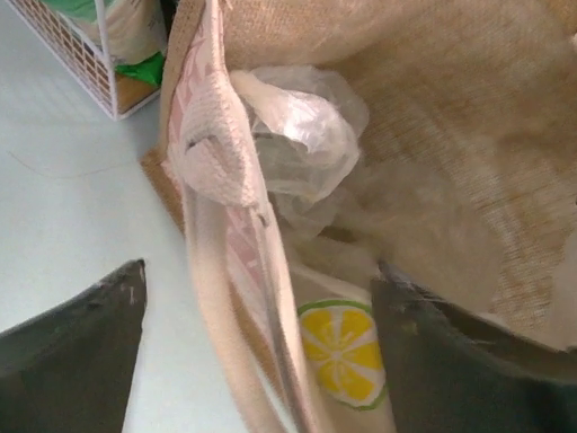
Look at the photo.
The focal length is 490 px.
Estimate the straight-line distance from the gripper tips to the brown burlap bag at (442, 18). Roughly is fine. About 176 millimetres.
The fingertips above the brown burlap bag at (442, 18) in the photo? No.
